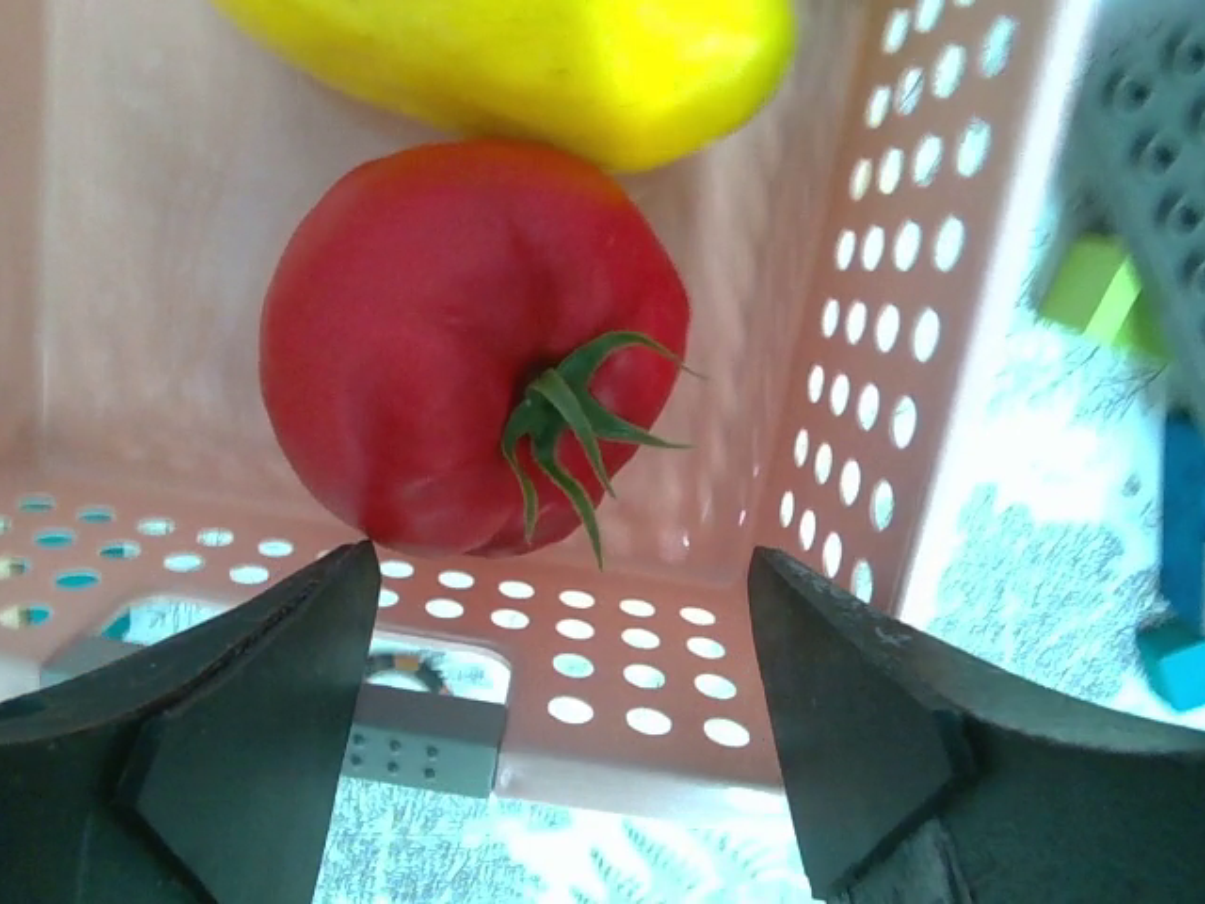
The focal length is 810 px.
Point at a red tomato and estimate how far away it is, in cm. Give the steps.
Pixel: (477, 306)
Edge pixels: (472, 553), (476, 140)
Apparent span = √((476 - 472)² + (553 - 140)²) = 413 px
Real span ≈ 8.5 cm
Depth = focal length × real span / apparent span = 810 × 8.5 / 413 = 16.7 cm
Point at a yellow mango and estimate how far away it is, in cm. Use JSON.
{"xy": [620, 80], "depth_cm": 16.8}
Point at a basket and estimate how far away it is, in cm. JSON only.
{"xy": [55, 161], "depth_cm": 22.4}
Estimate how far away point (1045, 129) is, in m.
0.13
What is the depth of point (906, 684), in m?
0.08
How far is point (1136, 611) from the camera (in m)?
0.26
